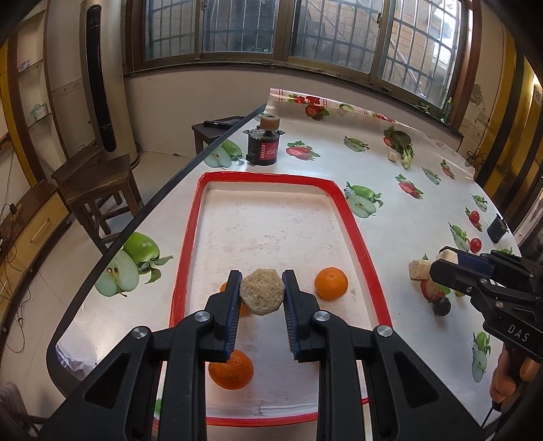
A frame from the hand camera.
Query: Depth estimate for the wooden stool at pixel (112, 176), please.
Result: about 0.794 meters
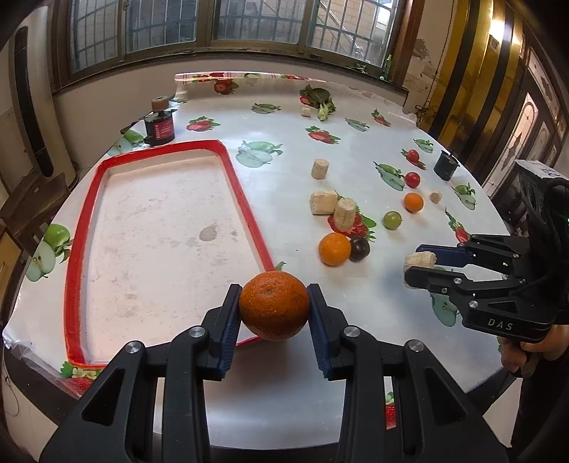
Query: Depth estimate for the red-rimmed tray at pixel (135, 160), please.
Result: about 0.286 meters
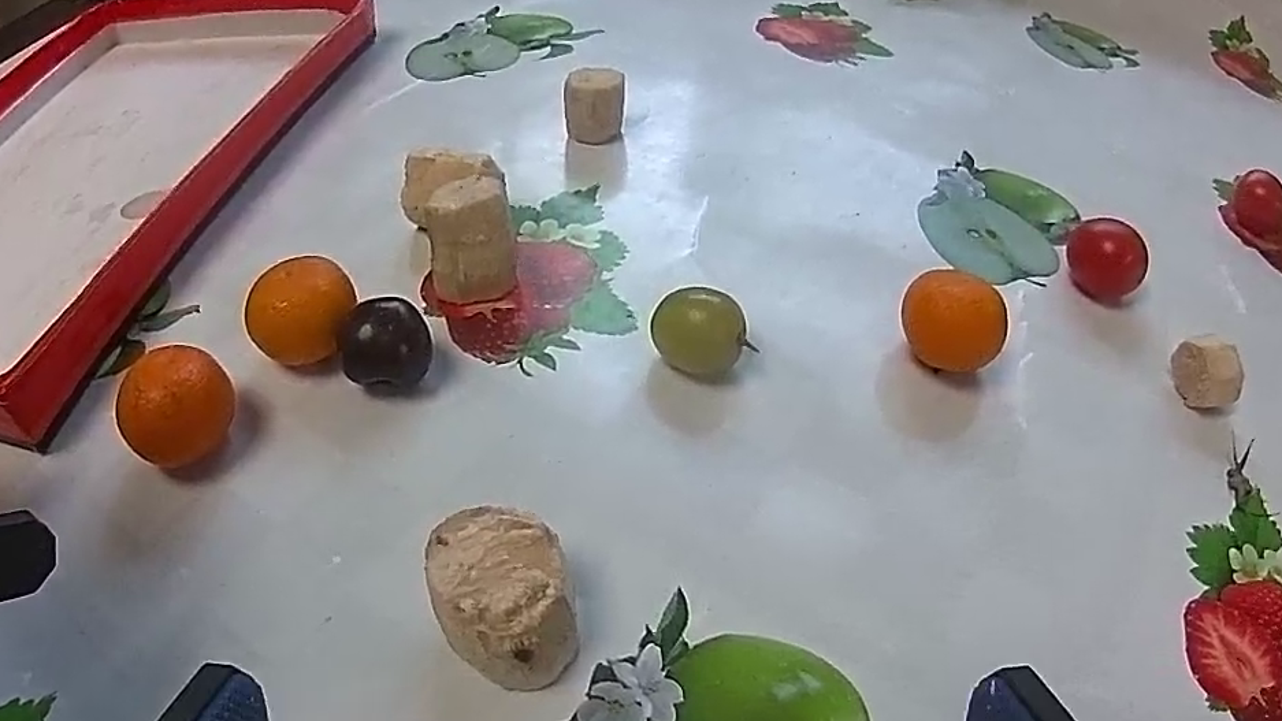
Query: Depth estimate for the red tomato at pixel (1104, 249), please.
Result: about 0.269 meters
